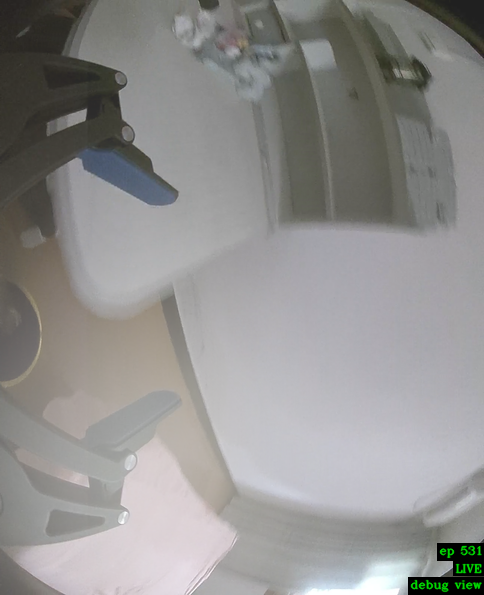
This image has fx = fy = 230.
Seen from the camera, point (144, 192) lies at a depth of 9.3 centimetres.
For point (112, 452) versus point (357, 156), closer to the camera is point (112, 452).
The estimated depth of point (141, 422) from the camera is 7.9 centimetres.
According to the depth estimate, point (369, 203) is 53.8 centimetres from the camera.
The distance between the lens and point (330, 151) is 51.9 centimetres.
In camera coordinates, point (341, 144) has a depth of 49.2 centimetres.
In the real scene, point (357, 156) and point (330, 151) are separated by 8.3 centimetres, point to point.
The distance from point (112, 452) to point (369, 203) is 72.3 centimetres.
